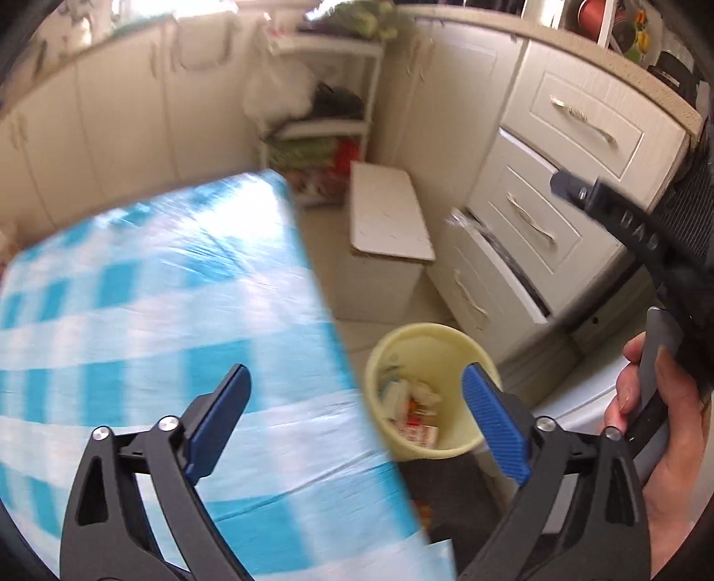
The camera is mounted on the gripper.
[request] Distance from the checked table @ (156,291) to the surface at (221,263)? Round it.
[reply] 0.07 meters
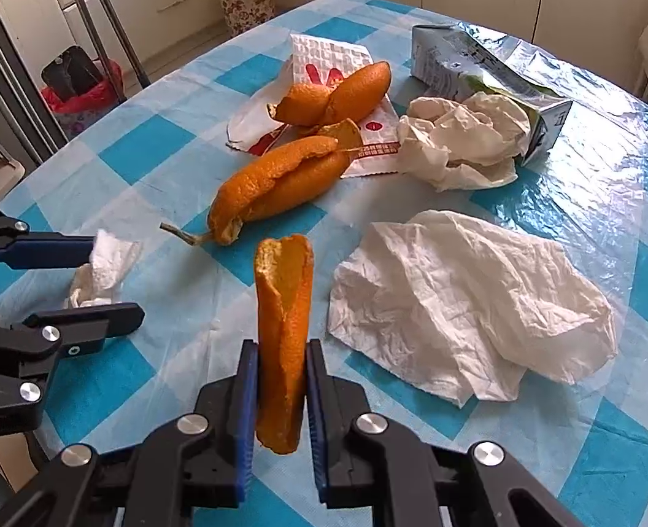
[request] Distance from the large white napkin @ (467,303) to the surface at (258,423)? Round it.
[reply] 0.10 meters
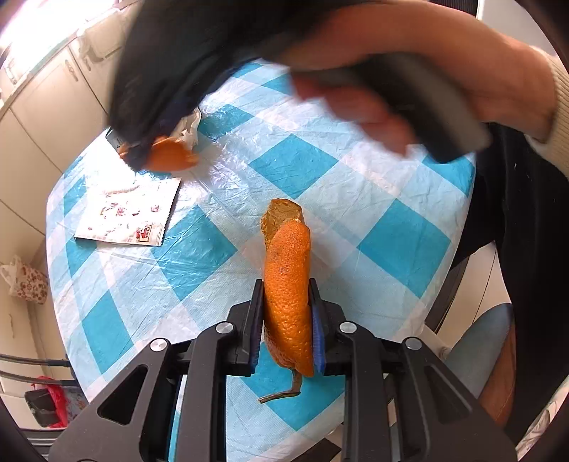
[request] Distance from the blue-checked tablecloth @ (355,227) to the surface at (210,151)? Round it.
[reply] 0.15 meters
